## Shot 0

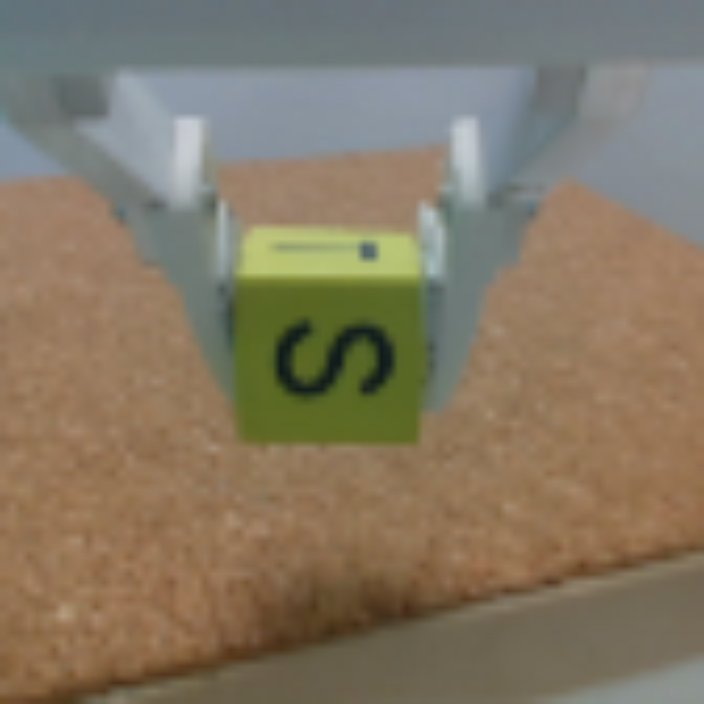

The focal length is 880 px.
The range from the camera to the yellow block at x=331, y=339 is 0.17 m.
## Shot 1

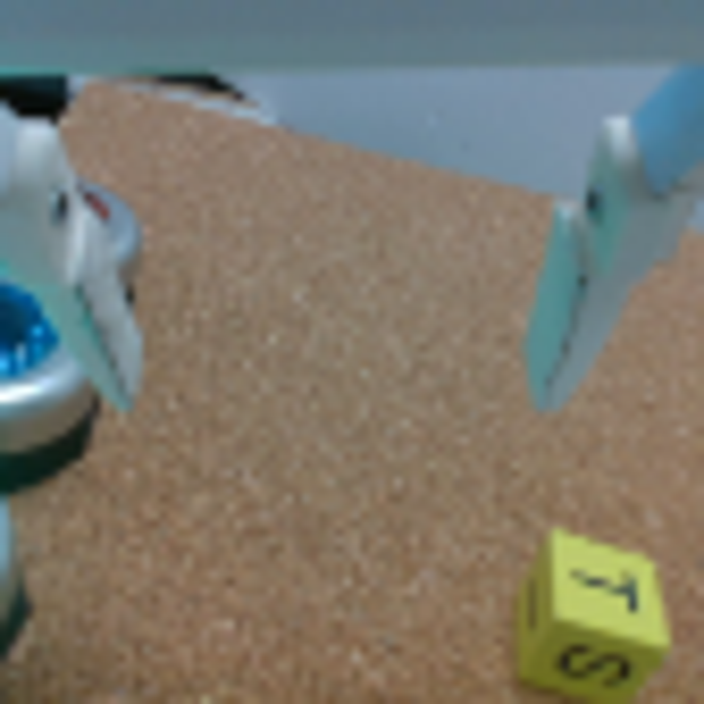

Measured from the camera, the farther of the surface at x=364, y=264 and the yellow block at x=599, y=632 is the surface at x=364, y=264.
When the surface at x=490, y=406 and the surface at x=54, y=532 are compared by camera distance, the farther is the surface at x=490, y=406.
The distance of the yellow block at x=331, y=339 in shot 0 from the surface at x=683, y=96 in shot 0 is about 0.82 m.
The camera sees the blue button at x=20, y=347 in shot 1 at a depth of 0.27 m.
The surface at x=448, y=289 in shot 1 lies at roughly 0.44 m from the camera.
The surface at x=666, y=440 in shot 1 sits 0.39 m from the camera.
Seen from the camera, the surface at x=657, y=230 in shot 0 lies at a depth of 0.43 m.
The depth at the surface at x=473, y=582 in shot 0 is 0.21 m.
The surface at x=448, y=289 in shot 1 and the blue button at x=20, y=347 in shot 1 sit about 0.23 m from each other.
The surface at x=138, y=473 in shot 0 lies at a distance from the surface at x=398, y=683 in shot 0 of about 0.09 m.
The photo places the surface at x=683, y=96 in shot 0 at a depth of 0.88 m.
